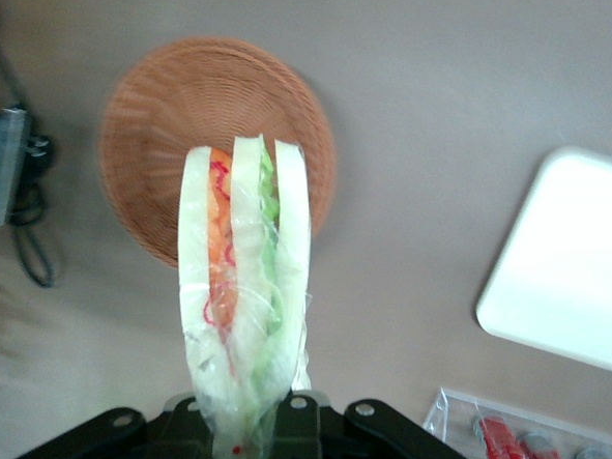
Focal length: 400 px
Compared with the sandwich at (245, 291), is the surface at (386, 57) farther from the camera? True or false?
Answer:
true
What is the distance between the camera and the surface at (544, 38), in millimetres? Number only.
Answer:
472
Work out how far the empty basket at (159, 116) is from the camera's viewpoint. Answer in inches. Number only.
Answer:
20.4
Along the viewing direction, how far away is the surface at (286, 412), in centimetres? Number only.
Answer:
11.1
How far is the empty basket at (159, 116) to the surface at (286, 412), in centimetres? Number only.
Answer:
48.8
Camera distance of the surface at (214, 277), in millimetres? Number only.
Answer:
138
